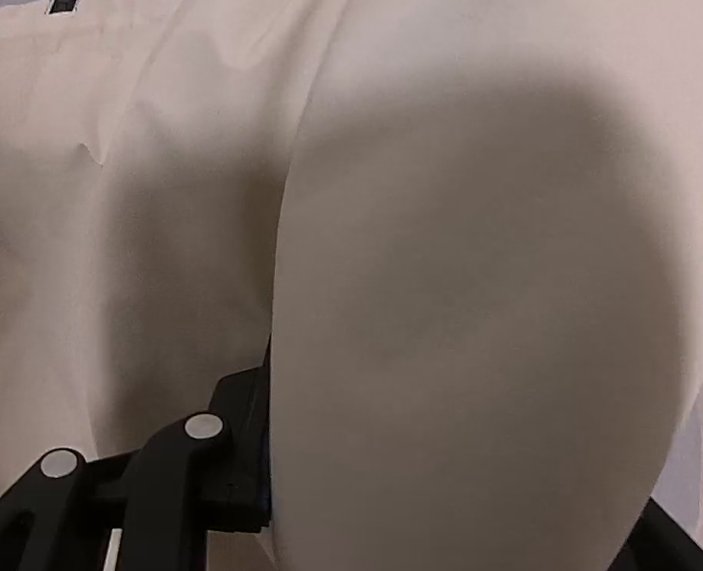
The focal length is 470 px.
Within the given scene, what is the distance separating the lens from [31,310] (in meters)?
0.158

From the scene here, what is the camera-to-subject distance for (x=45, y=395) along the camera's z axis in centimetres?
16.1

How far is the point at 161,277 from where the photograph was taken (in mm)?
130

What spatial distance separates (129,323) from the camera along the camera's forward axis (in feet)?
0.432

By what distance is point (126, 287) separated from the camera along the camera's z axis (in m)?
0.131

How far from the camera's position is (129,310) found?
0.431 feet

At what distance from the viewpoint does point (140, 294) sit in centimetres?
13.1

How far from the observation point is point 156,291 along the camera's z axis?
130 millimetres
